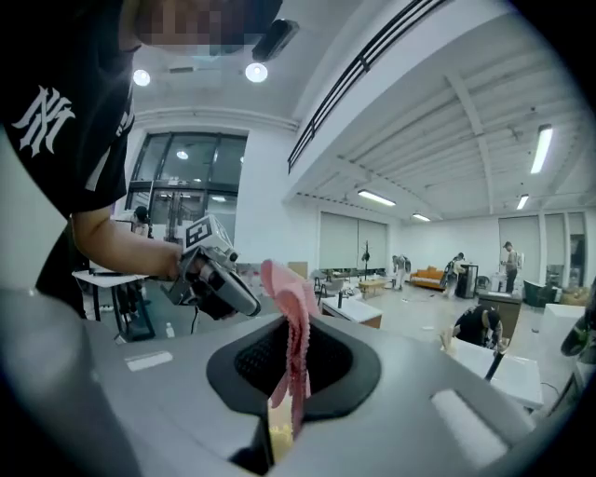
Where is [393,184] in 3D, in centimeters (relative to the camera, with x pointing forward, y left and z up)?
(270.8, -216.2, 128.3)

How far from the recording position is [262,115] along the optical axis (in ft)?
9.532

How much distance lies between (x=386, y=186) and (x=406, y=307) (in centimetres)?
304.4

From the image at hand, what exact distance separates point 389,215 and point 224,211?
6.035 metres

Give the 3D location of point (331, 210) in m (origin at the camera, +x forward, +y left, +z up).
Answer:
(4.330, -1.046, 0.994)

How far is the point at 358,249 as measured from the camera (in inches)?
194.24

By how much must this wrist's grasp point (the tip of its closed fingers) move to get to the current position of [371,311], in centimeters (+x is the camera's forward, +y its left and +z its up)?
(119.1, -77.7, -68.7)

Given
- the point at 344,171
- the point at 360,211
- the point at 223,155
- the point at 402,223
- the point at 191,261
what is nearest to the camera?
the point at 191,261

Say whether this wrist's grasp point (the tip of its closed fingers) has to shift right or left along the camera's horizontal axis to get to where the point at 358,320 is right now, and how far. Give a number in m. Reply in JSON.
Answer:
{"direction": "right", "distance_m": 0.557}

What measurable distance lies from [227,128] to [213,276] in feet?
14.804

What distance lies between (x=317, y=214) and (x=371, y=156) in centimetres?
230.8

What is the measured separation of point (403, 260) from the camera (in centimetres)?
453.5

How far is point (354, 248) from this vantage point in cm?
485.5

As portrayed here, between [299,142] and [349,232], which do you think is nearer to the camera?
[299,142]

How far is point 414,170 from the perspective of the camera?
81.97 inches

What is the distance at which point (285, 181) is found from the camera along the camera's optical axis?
3648 mm

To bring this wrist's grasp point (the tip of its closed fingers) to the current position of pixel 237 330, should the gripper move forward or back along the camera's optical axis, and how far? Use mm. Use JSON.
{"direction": "back", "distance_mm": 36}

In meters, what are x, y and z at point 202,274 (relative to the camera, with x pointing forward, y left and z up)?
(0.188, 0.146, -0.050)

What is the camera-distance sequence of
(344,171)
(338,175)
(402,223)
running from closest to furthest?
(344,171) < (338,175) < (402,223)

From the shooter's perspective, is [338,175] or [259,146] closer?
[338,175]

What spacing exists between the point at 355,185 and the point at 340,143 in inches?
71.70

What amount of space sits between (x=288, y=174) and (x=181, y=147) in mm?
3183

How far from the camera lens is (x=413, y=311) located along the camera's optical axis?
260.6 centimetres

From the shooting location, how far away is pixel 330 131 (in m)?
1.550

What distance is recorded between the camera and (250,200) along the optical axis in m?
3.362

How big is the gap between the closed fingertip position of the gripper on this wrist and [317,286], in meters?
4.087
